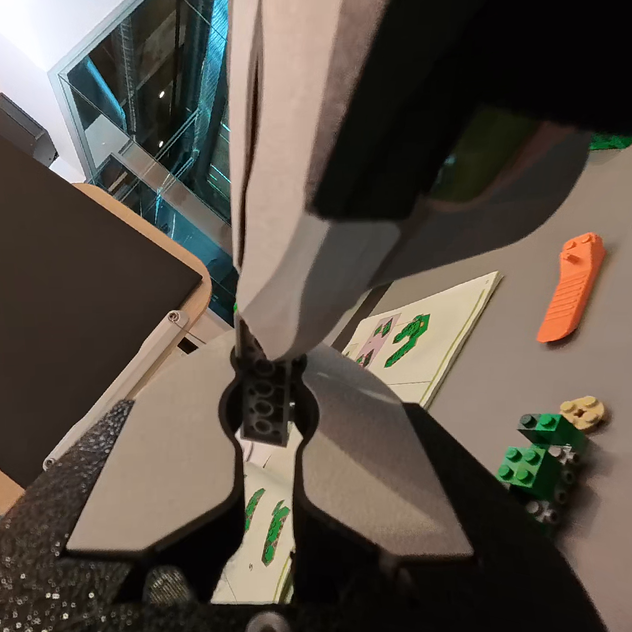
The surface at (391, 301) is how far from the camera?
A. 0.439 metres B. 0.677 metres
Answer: A. 0.439 metres
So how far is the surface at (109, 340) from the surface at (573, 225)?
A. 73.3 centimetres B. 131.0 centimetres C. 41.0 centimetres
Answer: C. 41.0 centimetres
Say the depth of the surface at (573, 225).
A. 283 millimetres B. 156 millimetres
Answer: A. 283 millimetres
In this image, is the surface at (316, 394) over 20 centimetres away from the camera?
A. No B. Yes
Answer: A. No
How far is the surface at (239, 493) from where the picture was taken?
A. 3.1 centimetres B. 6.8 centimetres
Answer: B. 6.8 centimetres
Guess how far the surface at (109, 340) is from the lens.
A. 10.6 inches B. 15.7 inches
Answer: B. 15.7 inches
